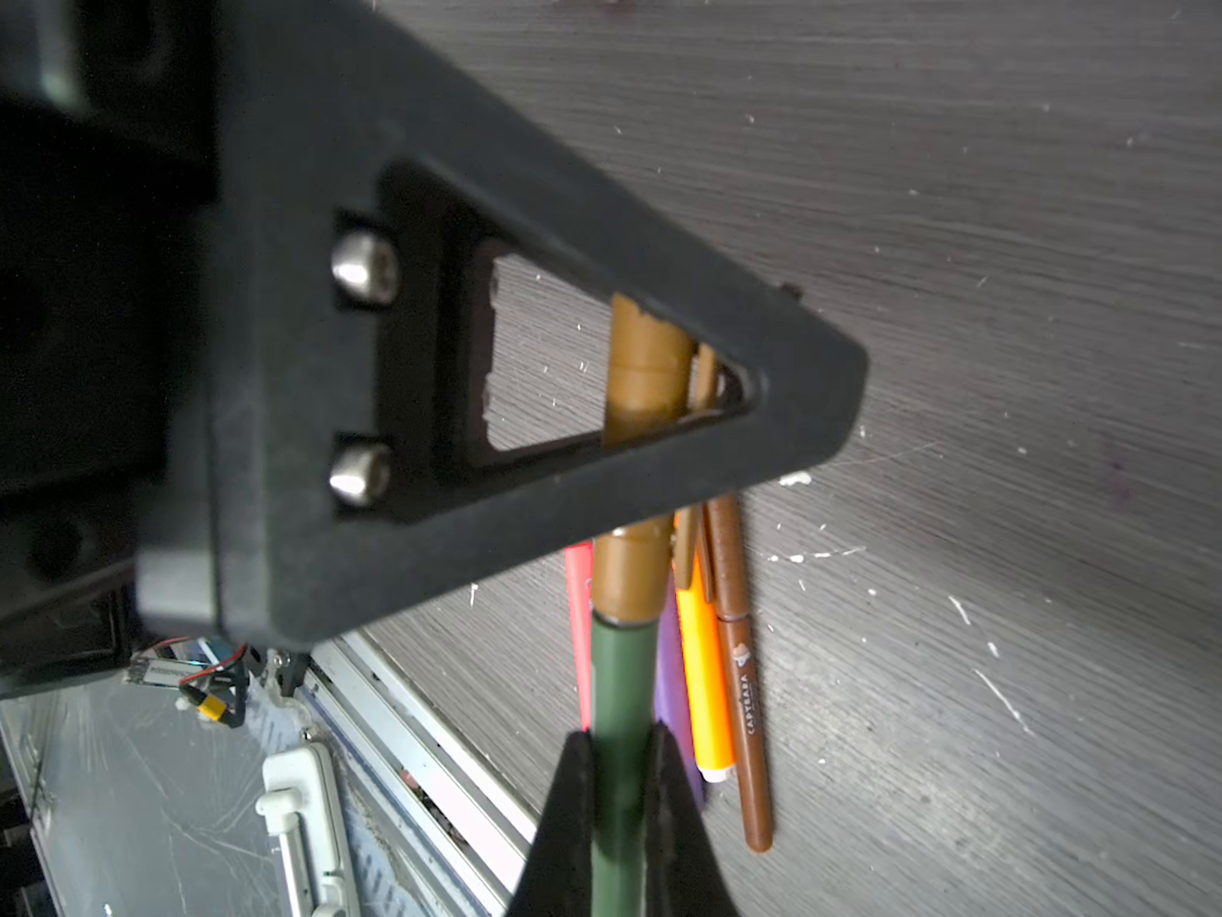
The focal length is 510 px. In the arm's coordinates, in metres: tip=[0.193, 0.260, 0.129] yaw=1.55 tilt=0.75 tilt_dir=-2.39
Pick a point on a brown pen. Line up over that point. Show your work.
Brown pen: pixel (729, 606)
Where the gripper would land: (784, 617)
Gap right in the image ~ -0.017 m
Gap up in the image ~ 0.005 m
Image right, in the arm's axes = (cos(yaw), sin(yaw)) = (cos(1.55), sin(1.55)) = (0.021, 1.000)
Image up, in the arm's axes = (-sin(yaw), cos(yaw)) = (-1.000, 0.021)
Move = gap right * image right + gap up * image up = -0.017 * (0.021, 1.000) + 0.005 * (-1.000, 0.021) = (-0.005, -0.017) m
Goal = tip + move = (0.193, 0.260) + (-0.005, -0.017) = (0.188, 0.243) m
Distance to move = sqrt((-0.005)**2 + (-0.017)**2) = 0.018 m
Lined up before moving (within 0.02 m)? 0.018 < 0.02, so yes
